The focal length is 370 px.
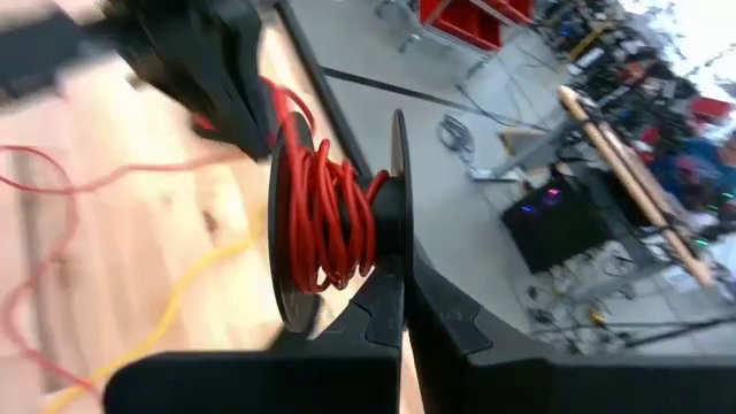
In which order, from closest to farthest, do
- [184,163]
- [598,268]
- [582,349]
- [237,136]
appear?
[237,136], [184,163], [582,349], [598,268]

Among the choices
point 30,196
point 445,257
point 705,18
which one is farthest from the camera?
point 705,18

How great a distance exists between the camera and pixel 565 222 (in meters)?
2.259

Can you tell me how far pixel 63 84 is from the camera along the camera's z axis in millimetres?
347

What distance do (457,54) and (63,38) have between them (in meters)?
4.039

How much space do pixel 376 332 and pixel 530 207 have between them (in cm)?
258.1

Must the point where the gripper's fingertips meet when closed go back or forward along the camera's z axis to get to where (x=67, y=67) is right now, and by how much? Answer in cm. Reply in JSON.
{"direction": "forward", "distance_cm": 3.3}

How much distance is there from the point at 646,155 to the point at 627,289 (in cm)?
98.7

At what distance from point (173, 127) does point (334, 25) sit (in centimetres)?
240.7

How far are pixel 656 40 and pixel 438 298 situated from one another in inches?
208.65

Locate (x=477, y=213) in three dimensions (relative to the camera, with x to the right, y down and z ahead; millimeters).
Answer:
(688, 29, 2372)

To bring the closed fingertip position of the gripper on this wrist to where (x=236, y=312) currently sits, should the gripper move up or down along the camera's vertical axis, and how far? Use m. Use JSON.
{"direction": "down", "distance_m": 0.075}

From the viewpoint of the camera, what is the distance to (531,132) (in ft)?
12.387

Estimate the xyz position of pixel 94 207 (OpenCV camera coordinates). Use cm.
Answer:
(-23.1, -0.1, 30.9)

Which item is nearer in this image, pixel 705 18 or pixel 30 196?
pixel 30 196

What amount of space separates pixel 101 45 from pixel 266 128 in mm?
87

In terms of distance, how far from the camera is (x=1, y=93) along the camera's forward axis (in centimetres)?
12.9

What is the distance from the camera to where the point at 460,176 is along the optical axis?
249.6cm

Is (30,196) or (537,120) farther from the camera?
(537,120)

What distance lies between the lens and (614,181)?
2215 mm

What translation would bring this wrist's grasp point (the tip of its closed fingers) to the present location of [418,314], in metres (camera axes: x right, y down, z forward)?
(0.000, 0.006, -0.024)

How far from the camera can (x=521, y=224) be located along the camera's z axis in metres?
2.451

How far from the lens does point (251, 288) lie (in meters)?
0.358

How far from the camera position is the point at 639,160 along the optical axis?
7.393ft

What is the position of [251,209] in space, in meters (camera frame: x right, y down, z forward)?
(-0.129, 0.001, 0.405)

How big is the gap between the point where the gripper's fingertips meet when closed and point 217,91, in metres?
0.151

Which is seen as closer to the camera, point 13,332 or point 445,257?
point 13,332
